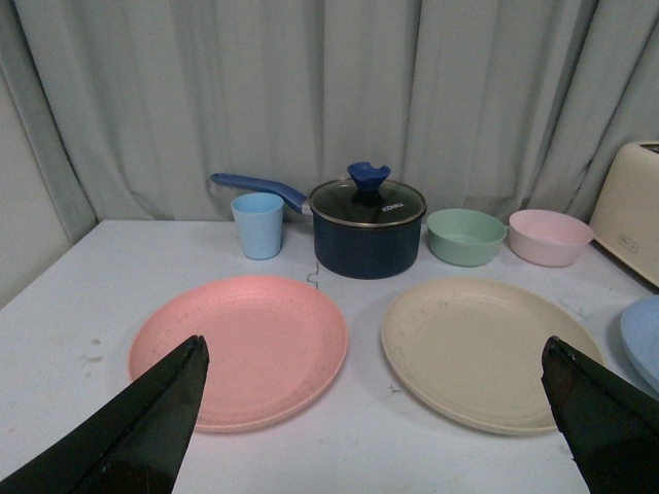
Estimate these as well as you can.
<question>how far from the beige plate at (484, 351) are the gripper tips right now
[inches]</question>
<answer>15.4 inches.</answer>
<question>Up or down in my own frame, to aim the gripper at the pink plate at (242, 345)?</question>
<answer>In the gripper's frame, the vertical direction toward the pink plate at (242, 345) is down.</answer>
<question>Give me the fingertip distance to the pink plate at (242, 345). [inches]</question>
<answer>That's about 15.2 inches.</answer>
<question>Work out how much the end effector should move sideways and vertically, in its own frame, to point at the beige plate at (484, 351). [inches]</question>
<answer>It's 6.3 inches to the right and 9.8 inches down.</answer>
